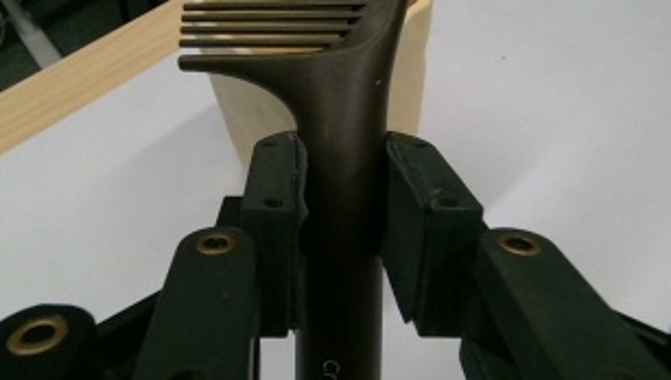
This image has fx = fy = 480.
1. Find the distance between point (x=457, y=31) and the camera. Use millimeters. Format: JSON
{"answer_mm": 341}
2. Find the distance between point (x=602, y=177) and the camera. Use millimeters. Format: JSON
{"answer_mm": 264}
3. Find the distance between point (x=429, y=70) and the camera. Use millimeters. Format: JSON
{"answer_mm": 319}
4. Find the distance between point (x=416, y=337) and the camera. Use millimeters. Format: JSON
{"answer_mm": 220}
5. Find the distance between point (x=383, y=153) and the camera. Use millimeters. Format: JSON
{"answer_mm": 101}
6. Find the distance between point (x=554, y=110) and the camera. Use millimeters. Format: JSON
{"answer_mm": 293}
